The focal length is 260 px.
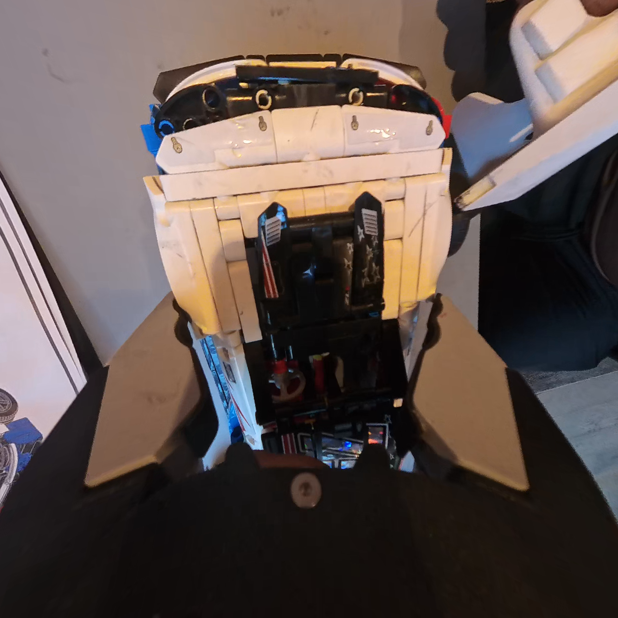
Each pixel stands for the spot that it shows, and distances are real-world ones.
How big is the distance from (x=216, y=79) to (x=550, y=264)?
490 mm

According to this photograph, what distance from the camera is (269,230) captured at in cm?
10.0

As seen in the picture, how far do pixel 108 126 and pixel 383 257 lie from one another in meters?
0.18

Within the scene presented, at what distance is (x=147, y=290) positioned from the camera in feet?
0.60

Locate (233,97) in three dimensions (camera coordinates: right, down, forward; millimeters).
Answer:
(-27, -75, 92)

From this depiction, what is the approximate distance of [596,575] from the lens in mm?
43

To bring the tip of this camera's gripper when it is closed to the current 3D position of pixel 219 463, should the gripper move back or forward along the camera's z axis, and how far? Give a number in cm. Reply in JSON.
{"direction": "forward", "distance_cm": 7.9}

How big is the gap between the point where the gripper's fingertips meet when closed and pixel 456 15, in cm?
19.9

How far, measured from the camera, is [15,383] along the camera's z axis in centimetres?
17.2

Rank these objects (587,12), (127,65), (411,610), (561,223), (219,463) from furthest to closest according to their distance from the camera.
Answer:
(561,223) → (219,463) → (127,65) → (587,12) → (411,610)

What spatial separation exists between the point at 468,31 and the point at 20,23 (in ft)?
0.86

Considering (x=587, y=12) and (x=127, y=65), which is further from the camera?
(x=127, y=65)

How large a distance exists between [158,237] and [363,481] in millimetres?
106

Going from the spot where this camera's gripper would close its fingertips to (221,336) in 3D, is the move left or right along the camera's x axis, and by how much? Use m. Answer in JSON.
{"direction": "left", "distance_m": 0.039}

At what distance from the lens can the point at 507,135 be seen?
14.8 cm

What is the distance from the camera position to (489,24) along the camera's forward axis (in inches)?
6.85

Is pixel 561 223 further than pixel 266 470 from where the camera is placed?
Yes

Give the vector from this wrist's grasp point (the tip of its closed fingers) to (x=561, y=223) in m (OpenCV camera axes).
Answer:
(0.350, -0.104, 0.207)

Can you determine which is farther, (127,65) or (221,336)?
(127,65)

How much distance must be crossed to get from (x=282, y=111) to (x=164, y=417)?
104 mm

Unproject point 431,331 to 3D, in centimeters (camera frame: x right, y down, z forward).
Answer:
(4.7, 0.9, 9.9)

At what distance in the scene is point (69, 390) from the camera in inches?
6.87

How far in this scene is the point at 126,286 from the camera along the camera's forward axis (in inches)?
7.13

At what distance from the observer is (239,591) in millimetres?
39

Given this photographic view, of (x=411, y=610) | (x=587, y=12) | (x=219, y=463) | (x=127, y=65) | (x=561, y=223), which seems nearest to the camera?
(x=411, y=610)

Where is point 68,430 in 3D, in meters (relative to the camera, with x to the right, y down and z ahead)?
(-0.059, 0.030, 0.064)

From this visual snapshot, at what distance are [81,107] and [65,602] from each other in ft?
0.72
